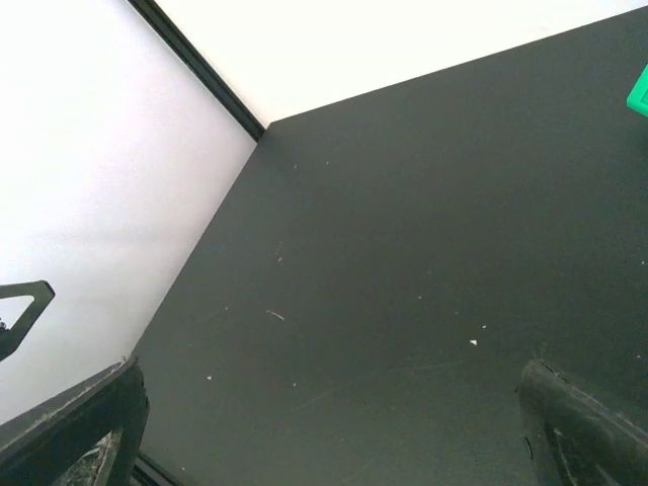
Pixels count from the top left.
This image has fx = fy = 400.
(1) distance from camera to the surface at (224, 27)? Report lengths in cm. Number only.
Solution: 78.9
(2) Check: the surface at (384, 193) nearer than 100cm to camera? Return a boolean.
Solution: True
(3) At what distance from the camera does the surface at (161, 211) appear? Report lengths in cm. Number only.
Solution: 83.3
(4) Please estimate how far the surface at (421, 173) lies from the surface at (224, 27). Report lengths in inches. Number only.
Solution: 20.9
